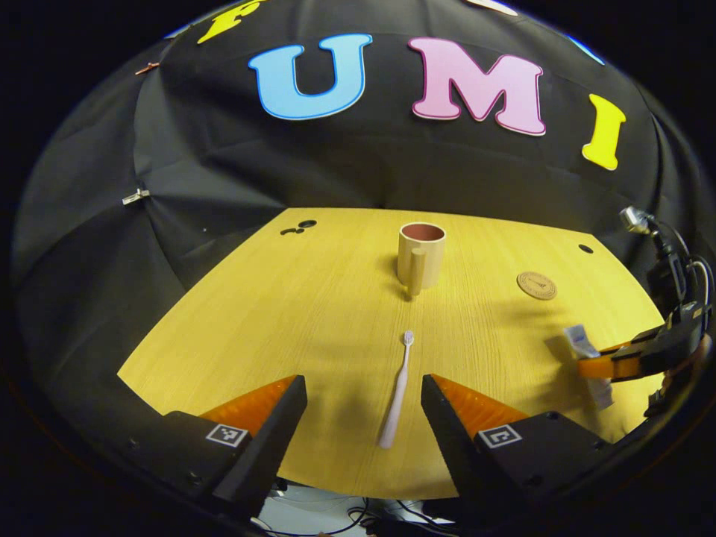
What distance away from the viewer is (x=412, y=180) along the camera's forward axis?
58.9 cm

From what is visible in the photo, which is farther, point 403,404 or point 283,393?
point 403,404

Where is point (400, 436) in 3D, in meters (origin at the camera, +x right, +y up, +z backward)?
(0.041, -0.191, -0.180)

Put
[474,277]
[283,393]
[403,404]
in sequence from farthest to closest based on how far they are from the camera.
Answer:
[474,277] → [403,404] → [283,393]

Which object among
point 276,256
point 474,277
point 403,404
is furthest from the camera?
point 276,256

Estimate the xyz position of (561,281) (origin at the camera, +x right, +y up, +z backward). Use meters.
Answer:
(0.436, -0.029, -0.373)

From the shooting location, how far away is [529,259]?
45.3cm

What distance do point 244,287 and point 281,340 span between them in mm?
164

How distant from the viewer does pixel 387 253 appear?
1.612 ft

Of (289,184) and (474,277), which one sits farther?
(289,184)

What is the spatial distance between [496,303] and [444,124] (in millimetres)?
480

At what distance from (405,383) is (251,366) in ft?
0.622

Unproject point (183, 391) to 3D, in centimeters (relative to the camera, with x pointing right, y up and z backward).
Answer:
(-23.2, -18.2, -21.0)

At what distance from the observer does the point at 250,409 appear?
9.4 cm

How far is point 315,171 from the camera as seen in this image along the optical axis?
60.9 centimetres

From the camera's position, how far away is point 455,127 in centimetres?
45.2

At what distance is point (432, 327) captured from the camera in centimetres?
31.3

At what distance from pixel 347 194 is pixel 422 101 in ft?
1.179

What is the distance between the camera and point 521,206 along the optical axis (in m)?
0.563

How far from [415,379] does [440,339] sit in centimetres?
7.5

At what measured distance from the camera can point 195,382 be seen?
0.226m

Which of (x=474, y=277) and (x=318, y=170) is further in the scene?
(x=318, y=170)

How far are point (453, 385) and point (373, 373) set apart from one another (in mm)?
153
